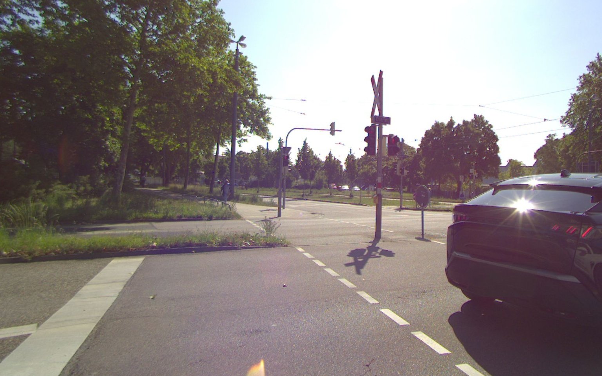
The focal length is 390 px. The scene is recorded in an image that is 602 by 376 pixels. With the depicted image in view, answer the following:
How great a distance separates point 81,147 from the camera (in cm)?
2490

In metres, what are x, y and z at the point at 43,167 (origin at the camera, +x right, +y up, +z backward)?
(-17.29, 1.33, -26.43)

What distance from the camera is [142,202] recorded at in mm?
18620

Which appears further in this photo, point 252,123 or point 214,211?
point 252,123

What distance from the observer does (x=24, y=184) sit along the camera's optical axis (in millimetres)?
19399

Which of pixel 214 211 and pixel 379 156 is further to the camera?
pixel 214 211

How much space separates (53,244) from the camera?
702cm

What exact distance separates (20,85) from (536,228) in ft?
87.0

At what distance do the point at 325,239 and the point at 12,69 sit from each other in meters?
24.6

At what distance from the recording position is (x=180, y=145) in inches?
2044

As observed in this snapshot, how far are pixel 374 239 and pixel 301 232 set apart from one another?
7.51 feet

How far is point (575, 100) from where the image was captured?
45970mm

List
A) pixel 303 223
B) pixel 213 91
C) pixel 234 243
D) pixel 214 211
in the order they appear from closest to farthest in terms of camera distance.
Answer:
1. pixel 234 243
2. pixel 303 223
3. pixel 214 211
4. pixel 213 91

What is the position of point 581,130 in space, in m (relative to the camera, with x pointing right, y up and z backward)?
(34.84, 6.90, -47.05)

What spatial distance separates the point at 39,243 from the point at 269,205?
16.8 m

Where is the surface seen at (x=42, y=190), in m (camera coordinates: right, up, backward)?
(-13.27, -0.11, -20.22)

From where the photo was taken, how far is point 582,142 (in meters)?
44.4

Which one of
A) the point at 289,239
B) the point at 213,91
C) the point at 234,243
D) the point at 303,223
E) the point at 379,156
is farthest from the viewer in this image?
the point at 213,91

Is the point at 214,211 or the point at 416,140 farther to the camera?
the point at 416,140

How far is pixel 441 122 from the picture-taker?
59573mm

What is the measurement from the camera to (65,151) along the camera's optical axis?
24.4 m

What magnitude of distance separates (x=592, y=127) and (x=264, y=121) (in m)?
38.5

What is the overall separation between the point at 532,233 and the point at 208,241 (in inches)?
242
